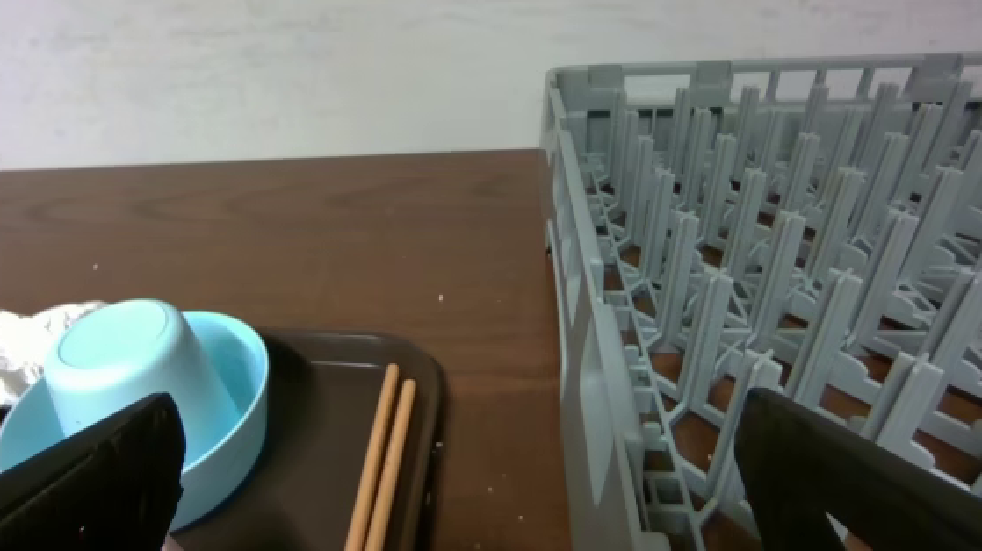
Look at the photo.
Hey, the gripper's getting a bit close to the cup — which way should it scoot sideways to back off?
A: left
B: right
B
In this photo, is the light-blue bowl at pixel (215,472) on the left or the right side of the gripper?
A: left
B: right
A
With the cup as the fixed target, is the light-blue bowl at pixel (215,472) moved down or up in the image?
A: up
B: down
A
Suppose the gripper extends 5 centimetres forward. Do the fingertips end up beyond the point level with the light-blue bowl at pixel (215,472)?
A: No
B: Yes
A
